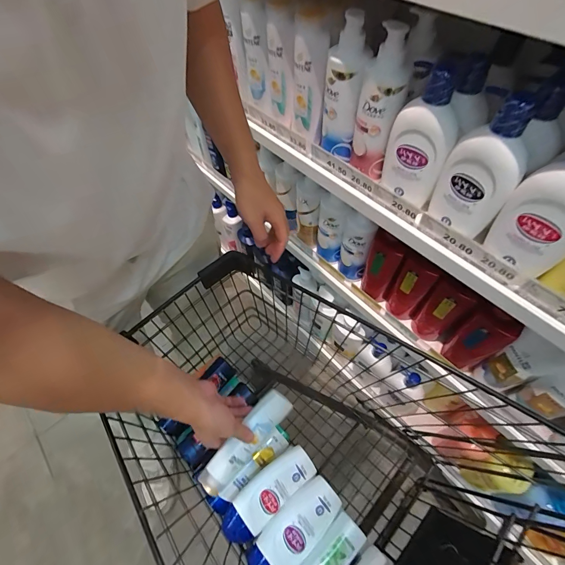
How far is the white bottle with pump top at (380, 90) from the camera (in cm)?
48.7
